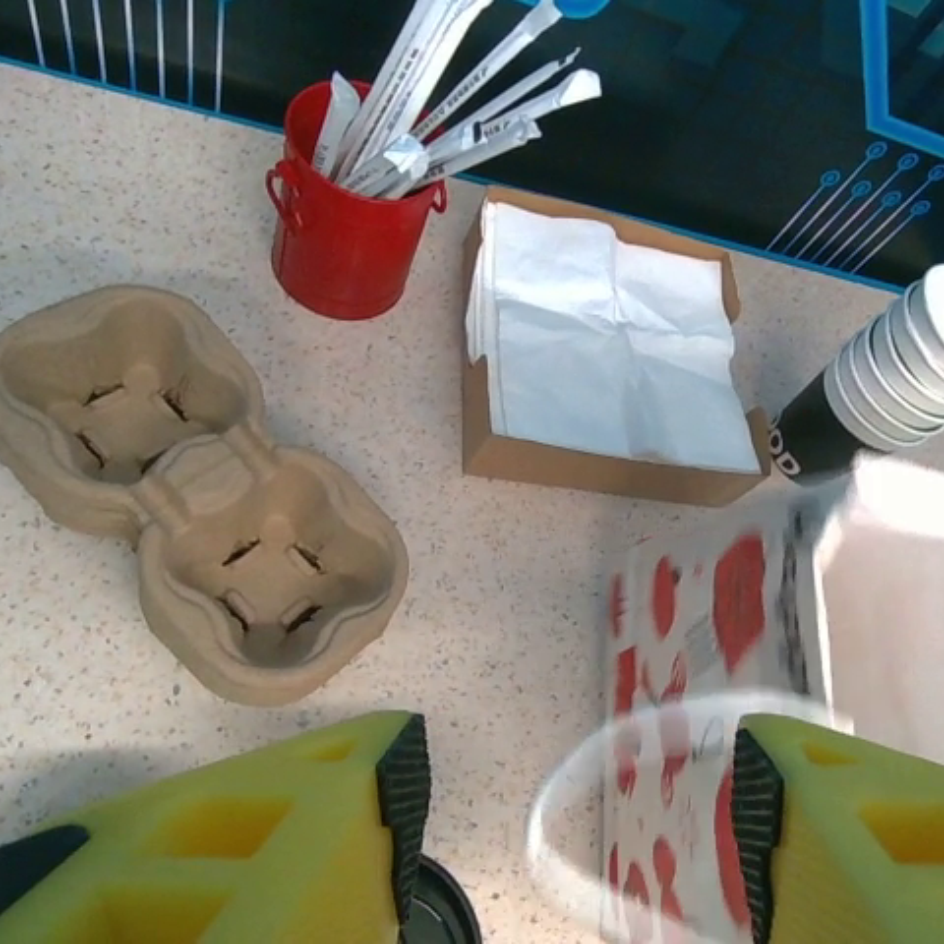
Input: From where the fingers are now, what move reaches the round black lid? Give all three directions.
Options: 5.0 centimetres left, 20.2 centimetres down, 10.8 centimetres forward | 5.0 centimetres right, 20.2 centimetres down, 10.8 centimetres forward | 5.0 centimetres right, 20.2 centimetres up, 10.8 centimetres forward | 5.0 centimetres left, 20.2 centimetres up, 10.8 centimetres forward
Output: 5.0 centimetres left, 20.2 centimetres down, 10.8 centimetres forward
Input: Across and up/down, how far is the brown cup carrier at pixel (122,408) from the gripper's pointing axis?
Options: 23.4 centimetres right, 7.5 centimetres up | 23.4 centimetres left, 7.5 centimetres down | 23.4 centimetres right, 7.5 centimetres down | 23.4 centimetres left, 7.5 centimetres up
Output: 23.4 centimetres left, 7.5 centimetres down
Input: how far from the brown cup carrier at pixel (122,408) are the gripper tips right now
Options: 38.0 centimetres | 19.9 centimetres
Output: 38.0 centimetres
